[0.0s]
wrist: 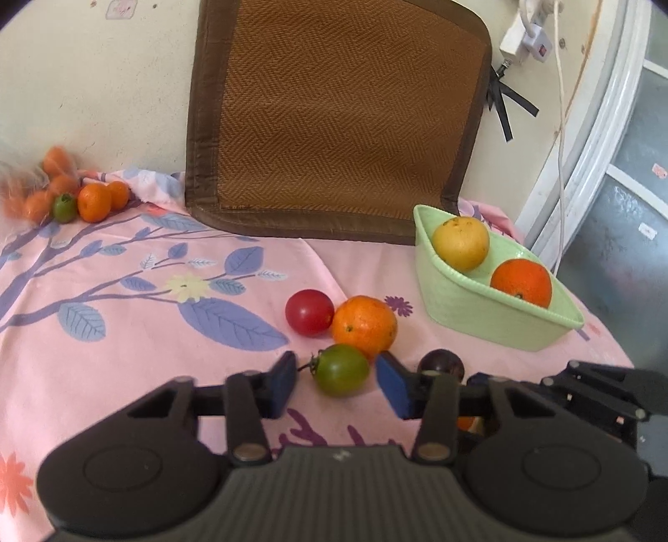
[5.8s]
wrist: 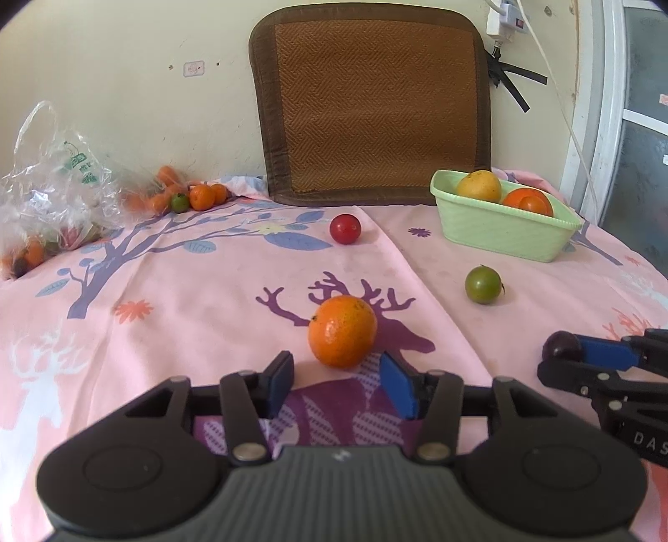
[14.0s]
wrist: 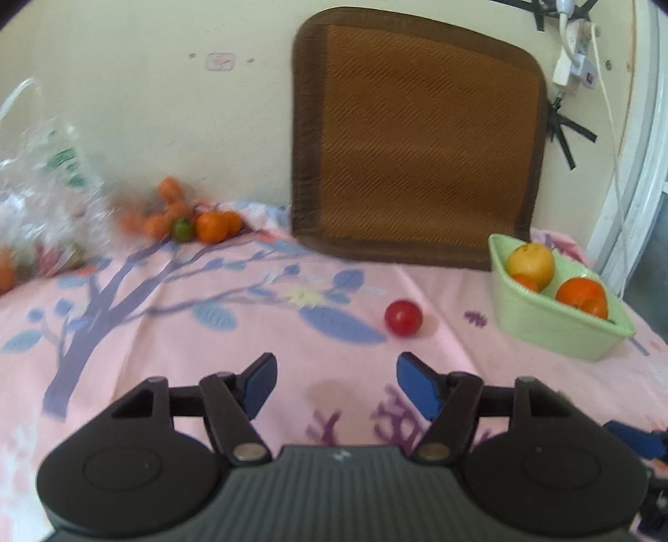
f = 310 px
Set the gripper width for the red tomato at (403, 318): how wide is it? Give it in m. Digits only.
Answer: 0.03
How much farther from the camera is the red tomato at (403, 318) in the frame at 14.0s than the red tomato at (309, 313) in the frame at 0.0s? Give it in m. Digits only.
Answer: 0.05
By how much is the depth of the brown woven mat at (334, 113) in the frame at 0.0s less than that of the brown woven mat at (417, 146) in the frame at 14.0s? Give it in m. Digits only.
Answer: 0.06
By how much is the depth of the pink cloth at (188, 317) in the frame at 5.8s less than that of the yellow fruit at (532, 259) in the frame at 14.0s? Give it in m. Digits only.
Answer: 0.12
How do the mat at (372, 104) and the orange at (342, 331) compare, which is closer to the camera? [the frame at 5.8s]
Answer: orange
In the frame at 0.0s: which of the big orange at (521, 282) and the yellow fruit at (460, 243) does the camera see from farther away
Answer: yellow fruit
